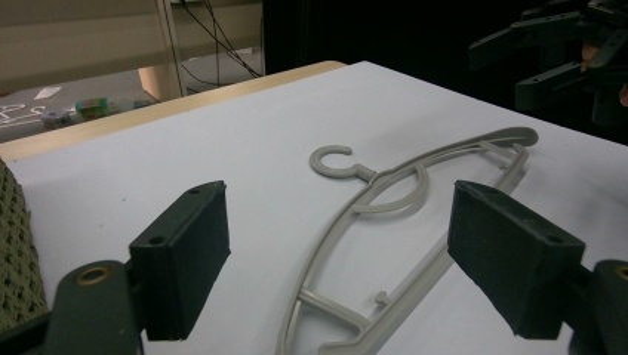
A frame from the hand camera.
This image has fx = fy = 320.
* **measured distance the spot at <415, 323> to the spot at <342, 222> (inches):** 4.1
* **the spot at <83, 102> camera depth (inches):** 68.5
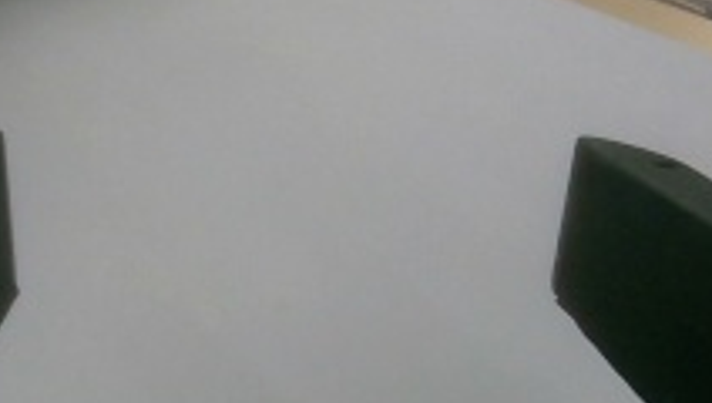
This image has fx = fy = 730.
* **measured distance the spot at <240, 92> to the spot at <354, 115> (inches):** 2.1
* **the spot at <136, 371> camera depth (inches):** 8.7
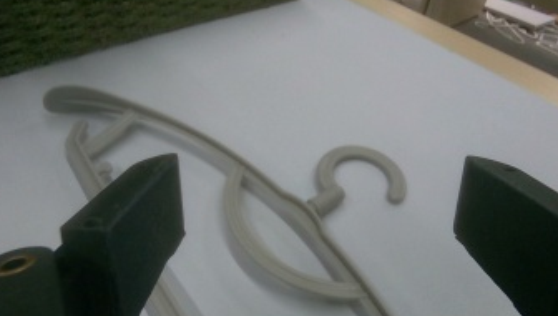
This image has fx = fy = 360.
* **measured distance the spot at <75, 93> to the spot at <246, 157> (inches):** 5.9
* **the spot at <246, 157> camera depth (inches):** 10.8
